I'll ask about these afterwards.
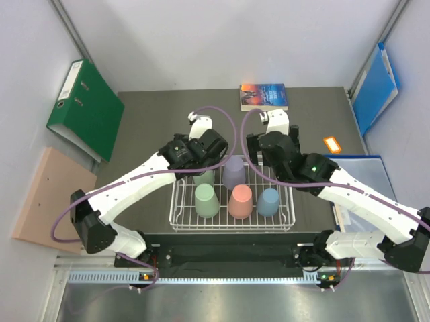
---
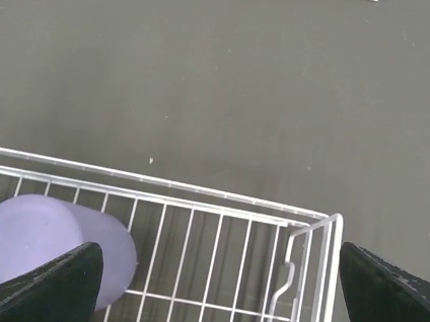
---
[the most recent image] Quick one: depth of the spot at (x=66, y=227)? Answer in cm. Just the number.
22.5
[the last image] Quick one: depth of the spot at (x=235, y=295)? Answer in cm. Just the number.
37.8
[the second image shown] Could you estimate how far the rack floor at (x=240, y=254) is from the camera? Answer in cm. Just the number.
39.5
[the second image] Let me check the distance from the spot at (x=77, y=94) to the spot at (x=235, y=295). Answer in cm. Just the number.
26.8
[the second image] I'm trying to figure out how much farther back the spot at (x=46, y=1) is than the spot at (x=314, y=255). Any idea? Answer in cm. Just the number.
7.0
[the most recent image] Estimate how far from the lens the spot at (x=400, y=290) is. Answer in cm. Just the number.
9.4
